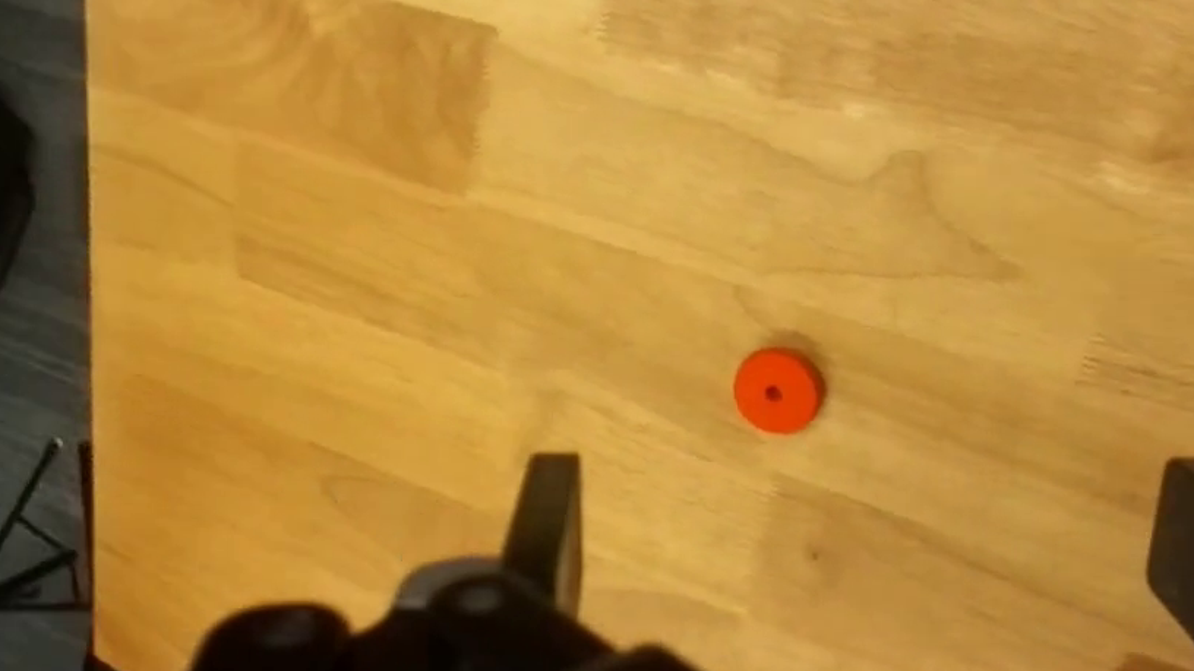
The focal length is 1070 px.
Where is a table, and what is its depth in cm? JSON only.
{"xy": [938, 247], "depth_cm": 41.1}
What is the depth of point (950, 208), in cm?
40.5
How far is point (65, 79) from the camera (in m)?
1.53
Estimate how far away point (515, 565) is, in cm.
12.4
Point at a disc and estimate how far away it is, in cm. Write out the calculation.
Location: (780, 389)
Edge pixels: (735, 375), (821, 404)
Size in the image = √((821 − 735)² + (404 − 375)²) = 91 px
Real size ≈ 3.7 cm
Distance from the camera = focal length × real size / size in the image = 1070 × 3.7 / 91 = 43.5 cm
